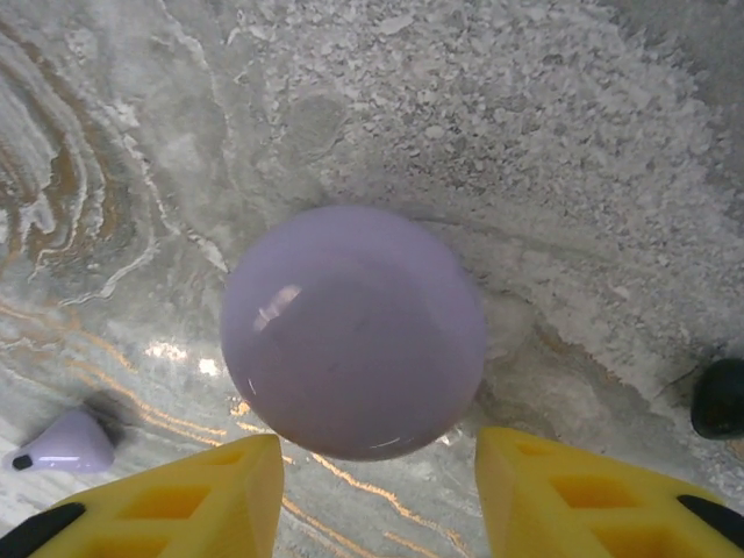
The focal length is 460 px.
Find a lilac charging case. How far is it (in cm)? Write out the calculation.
Position in the image: (353, 331)
Opposite edges: (221, 327), (485, 338)
Size in pixels = sqrt((485 - 221)^2 + (338 - 327)^2) = 264 px
Real size ≈ 4.8 cm
Depth = focal length * real size / size in pixels = 460 * 4.8 / 264 = 8.4 cm
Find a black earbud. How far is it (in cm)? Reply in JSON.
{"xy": [721, 398], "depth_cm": 8.4}
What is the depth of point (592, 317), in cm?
9.1
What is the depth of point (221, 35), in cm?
8.7
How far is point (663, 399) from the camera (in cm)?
9.4
